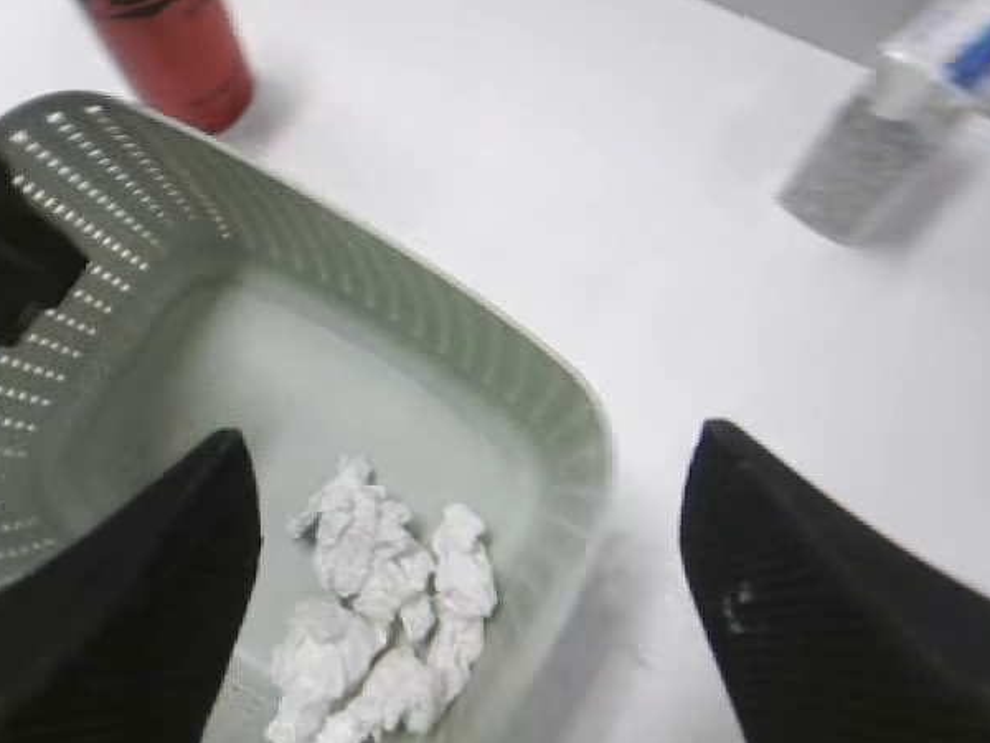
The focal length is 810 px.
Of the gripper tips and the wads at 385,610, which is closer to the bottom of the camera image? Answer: the wads at 385,610
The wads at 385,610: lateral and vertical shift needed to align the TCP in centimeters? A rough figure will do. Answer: left: 3 cm, then down: 15 cm
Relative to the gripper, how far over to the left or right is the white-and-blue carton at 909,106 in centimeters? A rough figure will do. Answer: right: 15 cm
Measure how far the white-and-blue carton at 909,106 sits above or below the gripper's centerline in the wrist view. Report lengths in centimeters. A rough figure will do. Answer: up: 3 cm
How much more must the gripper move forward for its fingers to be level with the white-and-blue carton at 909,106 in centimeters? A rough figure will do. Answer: 18 cm
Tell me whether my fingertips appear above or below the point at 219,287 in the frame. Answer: below
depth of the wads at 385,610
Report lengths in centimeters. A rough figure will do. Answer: 30 cm
